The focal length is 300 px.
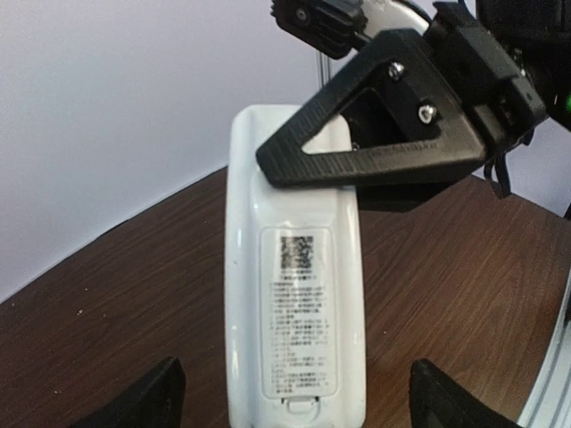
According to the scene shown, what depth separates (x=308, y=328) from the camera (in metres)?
0.088

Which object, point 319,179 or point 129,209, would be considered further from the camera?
point 129,209

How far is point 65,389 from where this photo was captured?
0.286m

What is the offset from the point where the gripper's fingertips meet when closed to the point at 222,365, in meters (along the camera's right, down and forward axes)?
(-0.084, 0.113, 0.226)

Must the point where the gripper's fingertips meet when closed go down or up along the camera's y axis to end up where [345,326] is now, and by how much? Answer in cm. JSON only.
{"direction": "up", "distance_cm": 2.0}

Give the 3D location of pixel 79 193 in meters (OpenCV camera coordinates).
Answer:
(-0.433, -0.061, 0.504)

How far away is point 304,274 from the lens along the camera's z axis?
92 millimetres

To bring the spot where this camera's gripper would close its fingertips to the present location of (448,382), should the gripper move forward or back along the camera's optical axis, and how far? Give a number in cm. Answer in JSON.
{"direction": "back", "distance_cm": 2.2}

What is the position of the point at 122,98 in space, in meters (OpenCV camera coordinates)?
(-0.337, -0.246, 0.495)

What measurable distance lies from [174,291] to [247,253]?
0.366m

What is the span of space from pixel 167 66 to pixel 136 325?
0.496 meters

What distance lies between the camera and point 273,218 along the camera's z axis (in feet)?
0.316

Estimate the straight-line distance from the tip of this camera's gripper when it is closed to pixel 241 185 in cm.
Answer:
6.9

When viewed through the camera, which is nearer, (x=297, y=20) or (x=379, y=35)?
(x=379, y=35)

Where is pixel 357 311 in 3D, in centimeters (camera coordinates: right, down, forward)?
(2.1, 2.9, 9.4)

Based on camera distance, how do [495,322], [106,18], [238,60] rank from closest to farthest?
[495,322], [106,18], [238,60]

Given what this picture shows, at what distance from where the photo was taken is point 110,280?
1.443ft

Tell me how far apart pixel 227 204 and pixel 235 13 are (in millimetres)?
675

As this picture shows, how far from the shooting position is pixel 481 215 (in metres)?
0.462

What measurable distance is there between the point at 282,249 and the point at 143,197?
614 mm

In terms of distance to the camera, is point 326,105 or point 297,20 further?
point 297,20

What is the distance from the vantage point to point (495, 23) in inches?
4.65

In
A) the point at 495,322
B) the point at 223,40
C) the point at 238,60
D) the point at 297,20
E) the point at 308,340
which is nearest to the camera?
the point at 308,340

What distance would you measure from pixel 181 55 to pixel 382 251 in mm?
549

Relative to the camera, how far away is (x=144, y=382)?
72 mm

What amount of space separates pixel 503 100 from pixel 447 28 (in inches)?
1.38

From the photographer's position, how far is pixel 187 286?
0.417 metres
